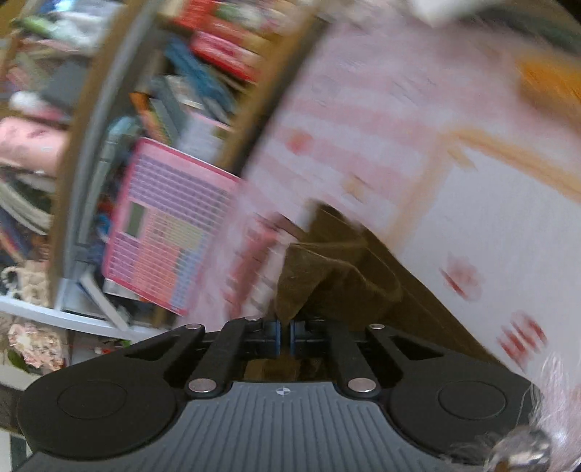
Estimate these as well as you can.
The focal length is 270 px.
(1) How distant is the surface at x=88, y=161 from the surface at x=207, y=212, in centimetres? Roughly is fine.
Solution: Approximately 30 centimetres.
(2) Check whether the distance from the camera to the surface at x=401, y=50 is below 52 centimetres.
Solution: yes
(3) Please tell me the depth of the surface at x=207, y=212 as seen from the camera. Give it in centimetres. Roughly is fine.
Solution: Close to 48 centimetres.
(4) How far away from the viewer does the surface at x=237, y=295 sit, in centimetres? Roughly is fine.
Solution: About 40 centimetres.
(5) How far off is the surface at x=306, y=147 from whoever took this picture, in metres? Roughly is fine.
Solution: 0.34 metres, roughly.
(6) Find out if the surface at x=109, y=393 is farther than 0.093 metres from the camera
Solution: no
